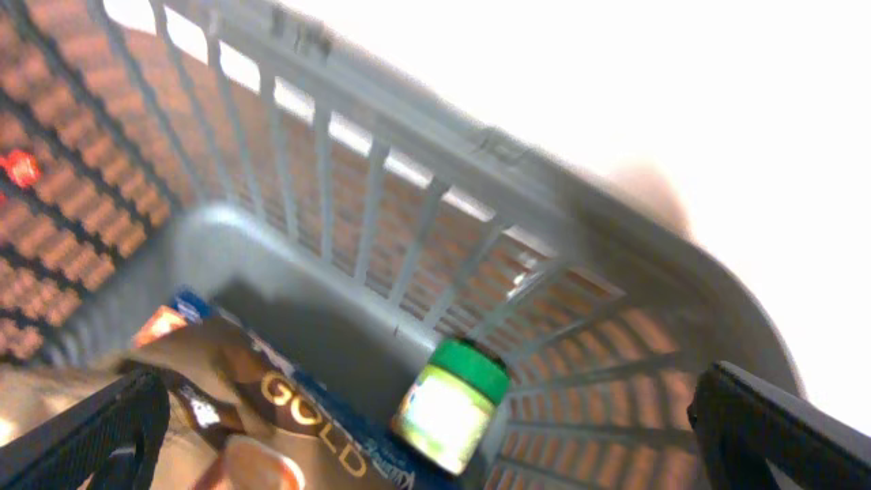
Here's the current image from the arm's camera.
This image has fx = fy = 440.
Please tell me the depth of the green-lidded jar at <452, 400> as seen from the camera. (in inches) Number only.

13.2

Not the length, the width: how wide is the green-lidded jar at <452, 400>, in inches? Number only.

2.5

